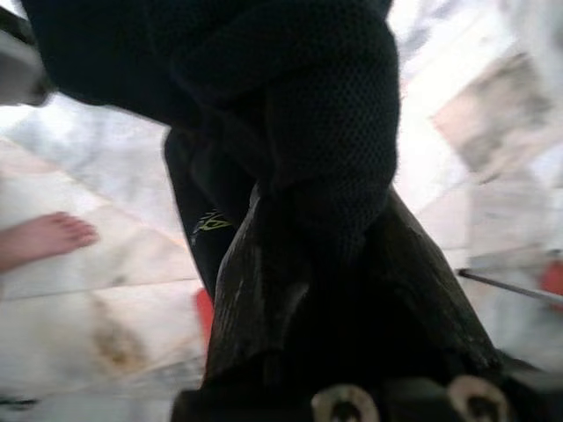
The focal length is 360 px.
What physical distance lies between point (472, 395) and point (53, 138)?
75.1cm

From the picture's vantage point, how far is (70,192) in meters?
0.680

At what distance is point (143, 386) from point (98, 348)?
16.3cm

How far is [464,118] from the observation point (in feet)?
2.834

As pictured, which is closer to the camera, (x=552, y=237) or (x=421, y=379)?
(x=421, y=379)

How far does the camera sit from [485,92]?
0.859m

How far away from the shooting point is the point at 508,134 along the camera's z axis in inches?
35.75

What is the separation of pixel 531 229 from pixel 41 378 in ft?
4.414

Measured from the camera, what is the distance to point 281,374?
6.9cm

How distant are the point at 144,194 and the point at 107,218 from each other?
8.8 cm

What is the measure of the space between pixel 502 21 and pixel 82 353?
4.132 ft

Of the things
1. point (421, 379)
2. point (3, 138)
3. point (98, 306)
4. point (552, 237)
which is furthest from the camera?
point (552, 237)

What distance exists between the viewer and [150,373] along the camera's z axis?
897mm

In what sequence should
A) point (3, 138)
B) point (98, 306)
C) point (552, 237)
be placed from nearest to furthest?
point (3, 138), point (98, 306), point (552, 237)

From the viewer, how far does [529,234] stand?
1.022m

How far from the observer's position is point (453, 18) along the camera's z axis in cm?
79.1

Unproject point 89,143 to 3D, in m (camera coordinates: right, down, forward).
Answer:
(-0.360, -0.119, 0.661)

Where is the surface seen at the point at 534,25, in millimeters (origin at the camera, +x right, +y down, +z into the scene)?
(608, -435, 845)

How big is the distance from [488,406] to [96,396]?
41.01 inches

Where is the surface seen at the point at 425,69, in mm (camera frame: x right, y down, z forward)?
(330, -316, 805)

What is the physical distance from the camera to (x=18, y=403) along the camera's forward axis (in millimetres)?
826

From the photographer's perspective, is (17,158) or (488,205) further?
(488,205)
